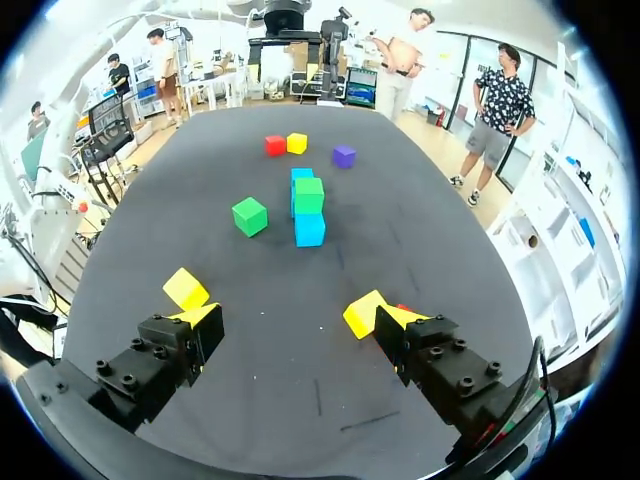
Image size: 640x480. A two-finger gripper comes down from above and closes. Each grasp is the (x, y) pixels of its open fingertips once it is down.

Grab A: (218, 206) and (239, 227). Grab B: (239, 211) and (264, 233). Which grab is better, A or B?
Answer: B

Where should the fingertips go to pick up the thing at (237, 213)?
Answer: [[232, 233], [268, 211]]

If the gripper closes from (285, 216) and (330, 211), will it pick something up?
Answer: Yes

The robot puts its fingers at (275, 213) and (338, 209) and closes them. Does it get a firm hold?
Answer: Yes

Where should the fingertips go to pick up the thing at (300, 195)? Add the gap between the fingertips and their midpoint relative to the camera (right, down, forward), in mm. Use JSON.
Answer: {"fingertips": [[285, 214], [330, 212]], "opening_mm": 52, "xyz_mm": [2, -22, 239]}

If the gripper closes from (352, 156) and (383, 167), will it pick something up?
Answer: No

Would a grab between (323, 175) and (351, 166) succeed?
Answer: No

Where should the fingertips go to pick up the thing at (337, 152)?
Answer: [[327, 155], [359, 166]]

